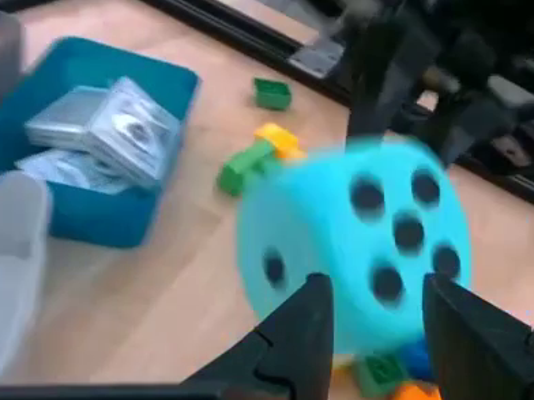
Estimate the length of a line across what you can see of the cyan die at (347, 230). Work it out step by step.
True size ≈ 7.7 cm
Opposite edges: (323, 153), (386, 350)
Apparent size = sqrt((386 - 323)^2 + (350 - 153)^2) = 207 px
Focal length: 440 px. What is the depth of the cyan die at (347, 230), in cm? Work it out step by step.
Depth = focal length * true size / apparent size = 440 * 7.7 / 207 = 16.4 cm
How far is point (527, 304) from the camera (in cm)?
47.1
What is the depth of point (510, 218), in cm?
57.5
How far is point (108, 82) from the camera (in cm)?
42.5
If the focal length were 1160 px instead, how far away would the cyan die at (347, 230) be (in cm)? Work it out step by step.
Depth = focal length * true size / apparent size = 1160 * 7.7 / 207 = 43.1 cm
